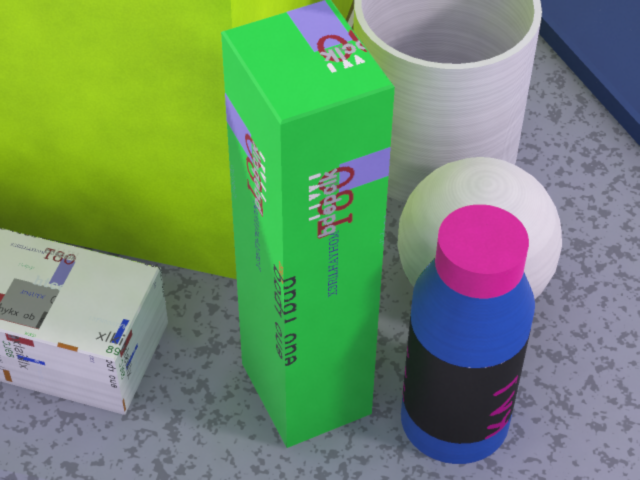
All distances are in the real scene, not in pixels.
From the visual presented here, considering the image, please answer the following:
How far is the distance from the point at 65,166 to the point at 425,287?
0.547 feet

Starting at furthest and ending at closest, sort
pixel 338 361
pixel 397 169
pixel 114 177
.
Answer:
pixel 397 169
pixel 114 177
pixel 338 361

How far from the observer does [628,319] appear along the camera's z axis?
556mm

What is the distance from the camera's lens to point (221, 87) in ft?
1.58

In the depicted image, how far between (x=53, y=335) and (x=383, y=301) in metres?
0.14

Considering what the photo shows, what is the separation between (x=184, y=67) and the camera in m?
0.48

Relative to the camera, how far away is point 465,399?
1.563ft

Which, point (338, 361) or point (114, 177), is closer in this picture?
point (338, 361)

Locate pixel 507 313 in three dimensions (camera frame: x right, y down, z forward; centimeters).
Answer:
(6.3, 2.5, 44.9)

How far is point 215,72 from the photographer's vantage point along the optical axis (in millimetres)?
476

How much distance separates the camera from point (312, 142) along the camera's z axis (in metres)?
0.39

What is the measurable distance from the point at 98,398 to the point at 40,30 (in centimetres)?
14.3

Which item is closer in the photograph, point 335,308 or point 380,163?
point 380,163

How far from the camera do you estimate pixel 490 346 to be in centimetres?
45.3

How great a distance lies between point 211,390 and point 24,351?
0.07 metres

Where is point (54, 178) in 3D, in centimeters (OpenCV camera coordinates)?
(-10.8, -2.5, 54.6)

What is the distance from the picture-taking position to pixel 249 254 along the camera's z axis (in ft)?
1.53

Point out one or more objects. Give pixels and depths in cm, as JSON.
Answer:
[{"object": "box", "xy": [308, 212], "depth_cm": 41.4}]
